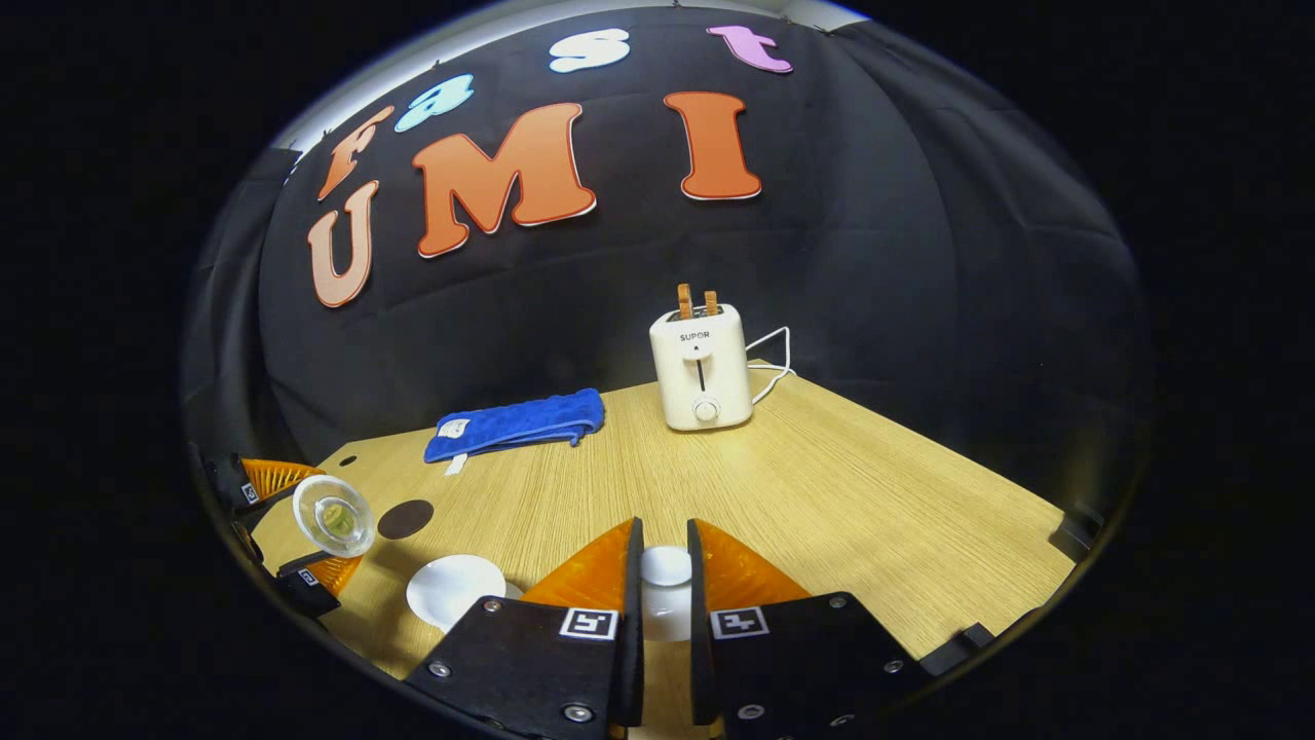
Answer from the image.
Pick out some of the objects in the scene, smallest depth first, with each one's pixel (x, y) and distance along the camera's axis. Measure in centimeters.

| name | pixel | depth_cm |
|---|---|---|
| dark round coaster | [405, 519] | 29.1 |
| white toaster | [701, 363] | 41.0 |
| orange letter | [537, 148] | 45.7 |
| blue towel | [573, 416] | 51.9 |

